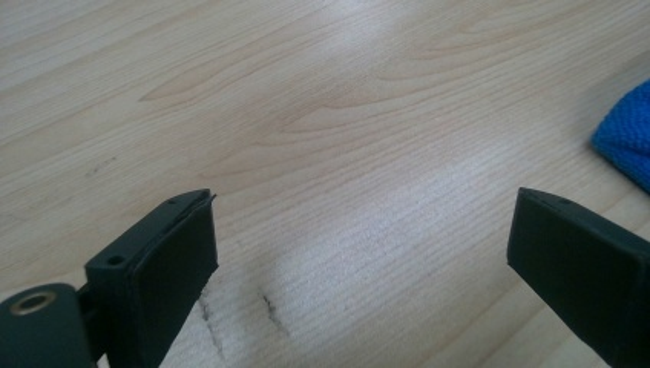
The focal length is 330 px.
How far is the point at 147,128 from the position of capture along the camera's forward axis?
152 millimetres

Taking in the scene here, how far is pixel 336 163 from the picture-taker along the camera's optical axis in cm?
14.0

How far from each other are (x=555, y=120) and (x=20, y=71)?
0.262m

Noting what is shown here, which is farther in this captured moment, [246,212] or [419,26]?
[419,26]

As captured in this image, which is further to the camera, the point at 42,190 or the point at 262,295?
the point at 42,190

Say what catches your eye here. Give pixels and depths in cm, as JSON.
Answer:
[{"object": "cloth", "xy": [624, 141], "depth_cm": 12.4}]

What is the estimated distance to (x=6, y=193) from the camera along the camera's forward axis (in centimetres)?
14.1

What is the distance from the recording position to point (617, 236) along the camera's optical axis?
0.064 m

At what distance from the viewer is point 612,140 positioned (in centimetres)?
12.6

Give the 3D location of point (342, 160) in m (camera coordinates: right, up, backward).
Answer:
(0.007, 0.010, -0.140)

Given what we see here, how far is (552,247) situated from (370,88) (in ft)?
0.342

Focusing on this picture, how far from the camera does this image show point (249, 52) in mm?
170

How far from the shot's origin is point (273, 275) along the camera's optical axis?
121 mm

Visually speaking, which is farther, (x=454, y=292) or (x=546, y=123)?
(x=546, y=123)

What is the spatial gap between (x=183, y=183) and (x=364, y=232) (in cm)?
7.8

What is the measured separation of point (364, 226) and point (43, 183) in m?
0.138

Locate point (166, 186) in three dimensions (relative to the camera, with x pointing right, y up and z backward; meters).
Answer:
(-0.067, -0.001, -0.139)

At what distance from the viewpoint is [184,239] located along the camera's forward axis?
2.98 inches
